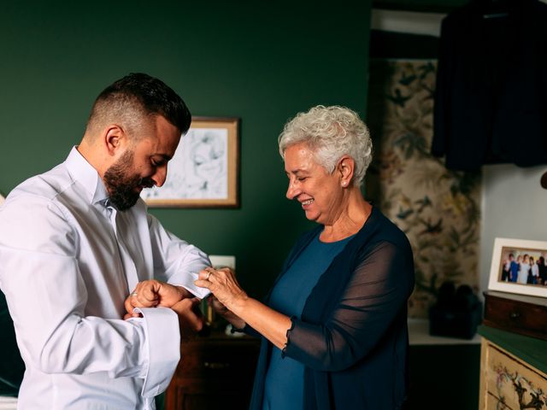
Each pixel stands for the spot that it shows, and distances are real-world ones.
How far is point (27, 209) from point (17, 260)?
13 cm

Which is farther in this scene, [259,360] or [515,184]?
[515,184]

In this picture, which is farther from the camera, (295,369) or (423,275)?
(423,275)

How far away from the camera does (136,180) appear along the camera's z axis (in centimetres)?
136

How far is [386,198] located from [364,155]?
6.49 feet

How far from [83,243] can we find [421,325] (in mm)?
2910

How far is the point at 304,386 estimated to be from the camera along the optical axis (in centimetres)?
155

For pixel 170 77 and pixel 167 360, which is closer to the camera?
pixel 167 360

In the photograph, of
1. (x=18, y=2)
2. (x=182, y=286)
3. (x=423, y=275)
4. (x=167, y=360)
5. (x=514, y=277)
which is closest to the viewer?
(x=167, y=360)

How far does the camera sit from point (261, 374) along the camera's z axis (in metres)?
1.74

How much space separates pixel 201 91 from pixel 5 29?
116cm

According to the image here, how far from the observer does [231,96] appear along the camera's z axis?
116 inches

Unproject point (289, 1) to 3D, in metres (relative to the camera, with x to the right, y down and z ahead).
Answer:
(0.10, -1.23, 2.95)

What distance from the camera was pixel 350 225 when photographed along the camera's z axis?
1.71 m

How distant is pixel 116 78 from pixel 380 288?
84.1 inches

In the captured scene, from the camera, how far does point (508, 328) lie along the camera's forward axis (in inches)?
82.7

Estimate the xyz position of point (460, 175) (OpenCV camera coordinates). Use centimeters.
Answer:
(139, -22, 363)

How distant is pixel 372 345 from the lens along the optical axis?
1.45m

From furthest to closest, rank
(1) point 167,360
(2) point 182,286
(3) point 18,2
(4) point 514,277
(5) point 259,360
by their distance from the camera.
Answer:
1. (3) point 18,2
2. (4) point 514,277
3. (5) point 259,360
4. (2) point 182,286
5. (1) point 167,360

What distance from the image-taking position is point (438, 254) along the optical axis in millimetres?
3615

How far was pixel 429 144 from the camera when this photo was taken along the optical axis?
3.60 metres

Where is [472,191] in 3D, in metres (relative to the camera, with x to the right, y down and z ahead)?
(1.47, -0.10, 3.61)

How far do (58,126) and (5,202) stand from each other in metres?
1.81
